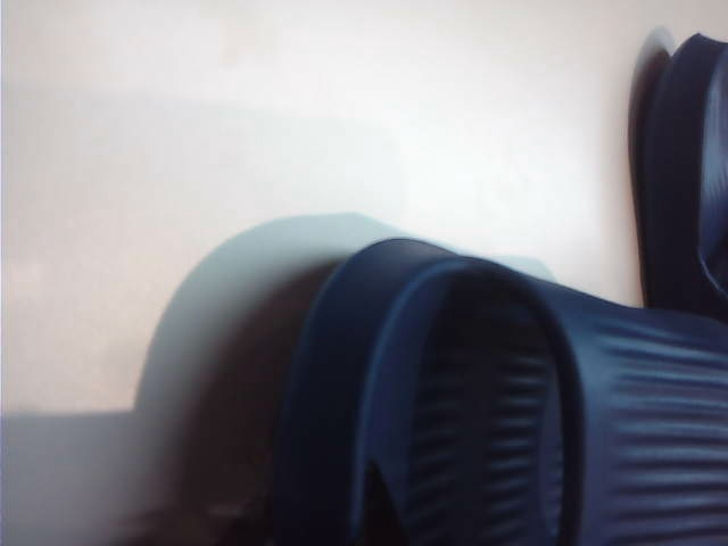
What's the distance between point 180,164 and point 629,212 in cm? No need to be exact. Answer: approximately 23 centimeters
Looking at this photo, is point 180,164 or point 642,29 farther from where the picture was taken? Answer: point 642,29
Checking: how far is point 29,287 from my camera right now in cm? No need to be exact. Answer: approximately 8 centimeters
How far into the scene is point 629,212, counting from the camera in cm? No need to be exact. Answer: approximately 26 centimeters
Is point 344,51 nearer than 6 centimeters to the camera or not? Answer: nope
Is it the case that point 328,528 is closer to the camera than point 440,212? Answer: yep
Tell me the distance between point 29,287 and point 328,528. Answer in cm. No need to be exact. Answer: approximately 6 centimeters
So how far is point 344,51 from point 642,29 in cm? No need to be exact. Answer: approximately 19 centimeters
